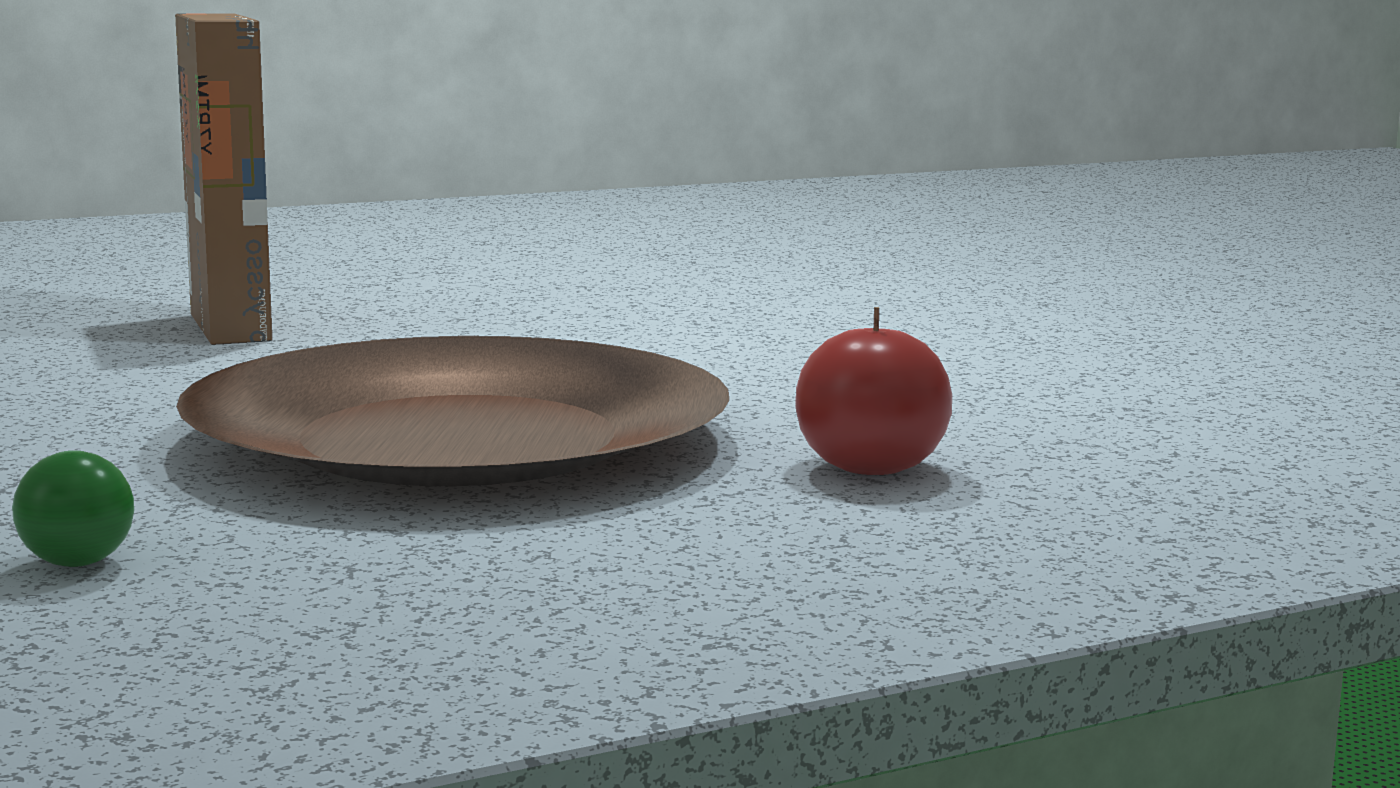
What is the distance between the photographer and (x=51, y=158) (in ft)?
4.96

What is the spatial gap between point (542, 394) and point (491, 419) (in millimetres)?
50

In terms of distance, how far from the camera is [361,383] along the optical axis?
0.94 m

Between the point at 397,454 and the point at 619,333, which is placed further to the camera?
the point at 619,333

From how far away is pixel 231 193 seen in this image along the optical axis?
3.457ft

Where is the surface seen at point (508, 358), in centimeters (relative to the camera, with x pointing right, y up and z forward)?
(-9.9, 1.8, 97.4)

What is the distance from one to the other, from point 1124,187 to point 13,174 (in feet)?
3.30

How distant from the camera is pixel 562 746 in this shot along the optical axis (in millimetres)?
548

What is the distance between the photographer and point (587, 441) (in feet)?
2.83

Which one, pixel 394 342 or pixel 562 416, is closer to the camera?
pixel 562 416

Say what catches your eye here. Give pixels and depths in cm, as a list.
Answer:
- ball (73, 508): 67.4 cm
- plate (453, 406): 92.2 cm

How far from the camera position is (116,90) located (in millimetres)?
1523

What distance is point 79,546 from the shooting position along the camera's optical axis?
2.226 feet

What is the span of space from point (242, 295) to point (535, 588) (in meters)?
0.46

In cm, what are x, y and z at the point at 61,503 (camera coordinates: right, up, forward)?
(-22.9, -3.9, 67.3)

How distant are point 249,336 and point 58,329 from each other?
0.405 ft

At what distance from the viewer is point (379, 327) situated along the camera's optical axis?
1123 millimetres

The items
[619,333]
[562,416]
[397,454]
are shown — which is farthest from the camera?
[619,333]
